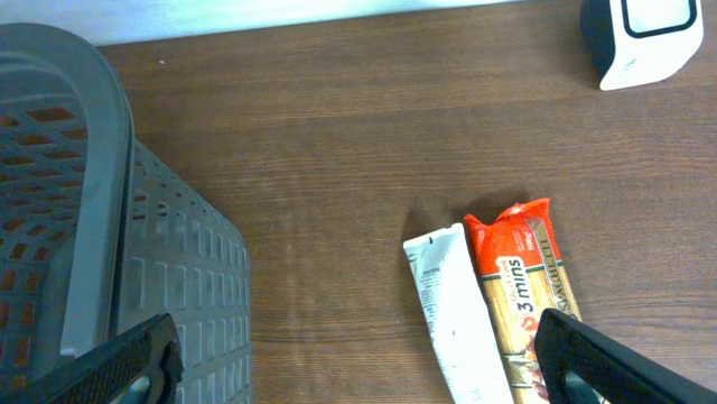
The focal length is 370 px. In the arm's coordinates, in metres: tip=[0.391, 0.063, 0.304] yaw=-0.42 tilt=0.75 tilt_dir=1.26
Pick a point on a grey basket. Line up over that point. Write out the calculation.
Grey basket: at (123, 251)
Where the gripper would land: (388, 316)
Offset right in the image ~ -0.100 m
Offset up in the image ~ 0.026 m
Image right, in the arm's axes = (cos(yaw), sin(yaw)) = (cos(-0.42), sin(-0.42)) = (0.913, -0.408)
Image up, in the arm's axes = (-sin(yaw), cos(yaw)) = (0.408, 0.913)
Move = offset right * image right + offset up * image up = -0.100 * (0.913, -0.408) + 0.026 * (0.408, 0.913) = (-0.081, 0.065) m
Target = tip + move = (0.391, 0.063) + (-0.081, 0.065) = (0.310, 0.128) m
Length of the move = sqrt((-0.081)**2 + 0.065**2) = 0.104 m
Lined up already (within 0.02 m)? 0.104 >= 0.02, so no
